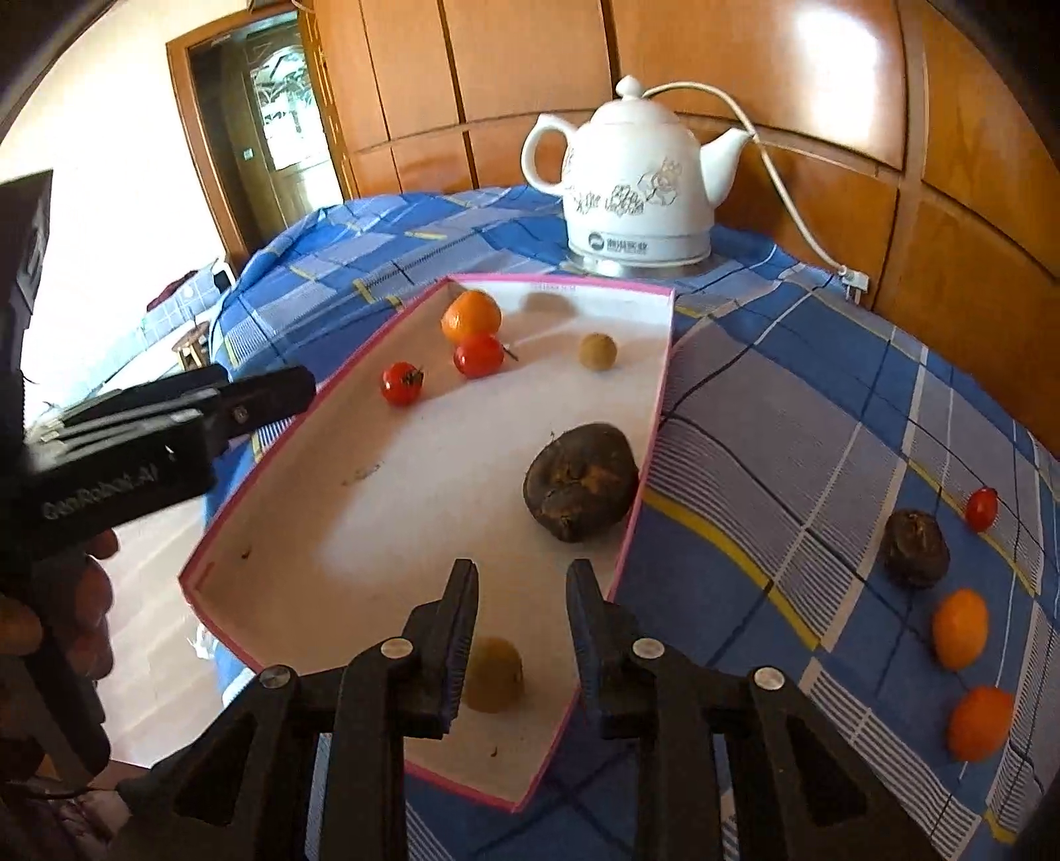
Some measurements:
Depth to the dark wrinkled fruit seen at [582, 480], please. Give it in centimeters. ~15.6 centimeters
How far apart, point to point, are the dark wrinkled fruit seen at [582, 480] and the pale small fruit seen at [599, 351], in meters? ~0.108 meters
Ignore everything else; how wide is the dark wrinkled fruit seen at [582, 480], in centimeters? ~4.7 centimeters
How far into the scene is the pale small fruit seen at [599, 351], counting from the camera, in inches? ~9.2 inches
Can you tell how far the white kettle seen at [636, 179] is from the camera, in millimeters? ~268 millimeters
